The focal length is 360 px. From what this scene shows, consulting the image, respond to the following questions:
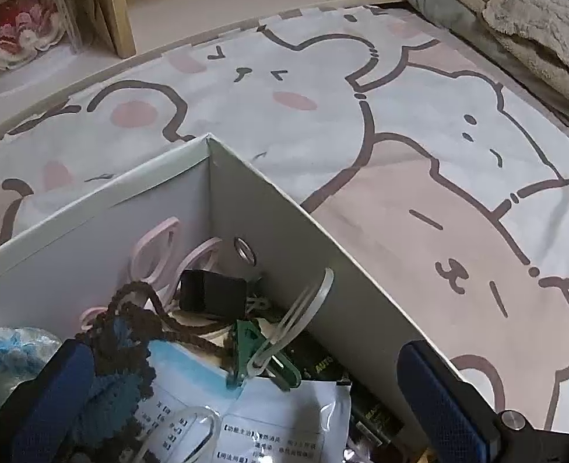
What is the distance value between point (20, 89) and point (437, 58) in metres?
0.593

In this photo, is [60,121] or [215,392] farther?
[60,121]

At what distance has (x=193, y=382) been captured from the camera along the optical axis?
5.84 inches

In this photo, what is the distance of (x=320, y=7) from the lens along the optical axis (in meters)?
0.500

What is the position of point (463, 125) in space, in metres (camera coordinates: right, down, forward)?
(0.227, -0.132, 0.401)

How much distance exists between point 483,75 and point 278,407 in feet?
1.873

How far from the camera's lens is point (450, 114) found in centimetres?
41.0

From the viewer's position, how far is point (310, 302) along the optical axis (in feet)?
0.485

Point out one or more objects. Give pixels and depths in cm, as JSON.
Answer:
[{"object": "printed white pouch", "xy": [273, 445], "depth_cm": 14.3}, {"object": "bed", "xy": [448, 142], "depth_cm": 37.9}, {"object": "white box", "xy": [104, 212], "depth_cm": 14.8}, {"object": "green clip", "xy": [256, 346], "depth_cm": 17.1}]

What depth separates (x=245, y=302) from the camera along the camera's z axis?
0.196 meters

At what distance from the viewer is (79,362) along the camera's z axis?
0.287 feet

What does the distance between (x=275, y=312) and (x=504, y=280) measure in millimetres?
226

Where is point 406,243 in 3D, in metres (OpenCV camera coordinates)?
(0.104, 0.010, 0.295)

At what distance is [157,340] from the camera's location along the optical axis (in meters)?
0.159

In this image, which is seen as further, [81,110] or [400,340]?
[81,110]

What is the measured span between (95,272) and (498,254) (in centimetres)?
33.3

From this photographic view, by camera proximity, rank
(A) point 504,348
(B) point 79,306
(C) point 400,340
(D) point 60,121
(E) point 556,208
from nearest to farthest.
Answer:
(C) point 400,340 < (B) point 79,306 < (A) point 504,348 < (D) point 60,121 < (E) point 556,208

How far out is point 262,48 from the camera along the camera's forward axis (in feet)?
1.400
